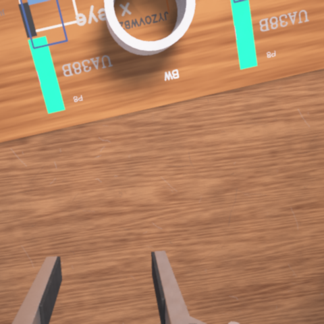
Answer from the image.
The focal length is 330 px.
**What's the distance to the spot at pixel 120,117 from the camera position? Use centimetres. Answer in a sentence.**
The z-distance from the camera to the spot at pixel 120,117 is 41 cm.

**Report the depth value at the spot at pixel 129,238. Use centimetres. Answer in a sentence.**
The spot at pixel 129,238 is at a depth of 45 cm.

**What's the camera's distance to the spot at pixel 232,217? Use centimetres. Answer in a sentence.**
The camera sees the spot at pixel 232,217 at a depth of 46 cm.

**What's the depth to the spot at pixel 244,101? Use centimetres. Answer in a sentence.**
The scene depth at the spot at pixel 244,101 is 43 cm.

**Along the viewing direction, how far away is the spot at pixel 209,100? Use centimetres. Answer in a sentence.**
The camera is separated from the spot at pixel 209,100 by 42 cm.

**camera to the spot at pixel 197,70 distance pls
Use centimetres. Answer in a sentence.**
The range from the camera to the spot at pixel 197,70 is 41 cm.

**Estimate the camera's range to the spot at pixel 71,210. Use centimetres. Answer in a sentence.**
The camera's distance to the spot at pixel 71,210 comes out to 43 cm.

